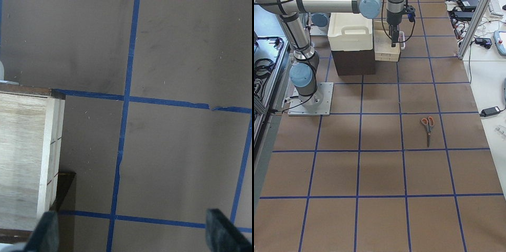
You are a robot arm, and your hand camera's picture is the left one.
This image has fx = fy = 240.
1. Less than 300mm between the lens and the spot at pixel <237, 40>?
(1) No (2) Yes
(1) No
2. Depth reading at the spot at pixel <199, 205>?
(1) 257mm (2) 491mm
(2) 491mm
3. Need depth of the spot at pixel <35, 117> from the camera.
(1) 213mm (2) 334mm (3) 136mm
(2) 334mm
